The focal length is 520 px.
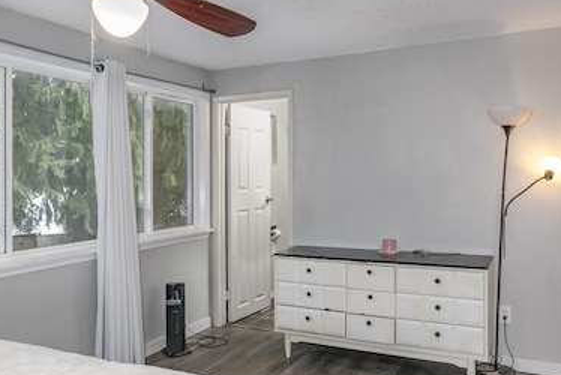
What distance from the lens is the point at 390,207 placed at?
4.04 m

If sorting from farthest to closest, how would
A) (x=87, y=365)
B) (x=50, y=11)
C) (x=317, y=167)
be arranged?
(x=317, y=167) → (x=50, y=11) → (x=87, y=365)

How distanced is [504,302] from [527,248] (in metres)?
0.41

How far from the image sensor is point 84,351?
3.50m

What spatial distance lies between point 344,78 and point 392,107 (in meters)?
0.47

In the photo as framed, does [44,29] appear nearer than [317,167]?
Yes

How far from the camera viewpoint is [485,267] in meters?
3.33

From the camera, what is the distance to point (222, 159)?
187 inches

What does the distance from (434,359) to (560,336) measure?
34.1 inches

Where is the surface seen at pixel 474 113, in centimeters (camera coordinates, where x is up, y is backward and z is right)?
(55, -373, 142)

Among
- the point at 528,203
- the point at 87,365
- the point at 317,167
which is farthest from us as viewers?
the point at 317,167

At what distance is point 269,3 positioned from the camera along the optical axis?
294 centimetres

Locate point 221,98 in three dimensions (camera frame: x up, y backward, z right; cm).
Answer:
(83, -471, -54)

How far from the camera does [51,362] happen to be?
1.80m

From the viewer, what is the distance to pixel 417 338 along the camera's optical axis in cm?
350

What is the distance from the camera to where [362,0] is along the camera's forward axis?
2.92 metres

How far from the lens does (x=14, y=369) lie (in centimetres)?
173

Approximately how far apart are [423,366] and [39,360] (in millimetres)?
2738

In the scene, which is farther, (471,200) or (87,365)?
(471,200)

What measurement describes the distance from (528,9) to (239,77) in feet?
8.03

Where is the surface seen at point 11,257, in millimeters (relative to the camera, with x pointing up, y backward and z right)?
(-412, -3112, -1607)

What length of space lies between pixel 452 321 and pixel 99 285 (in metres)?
2.30

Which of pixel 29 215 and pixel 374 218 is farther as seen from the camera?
pixel 374 218
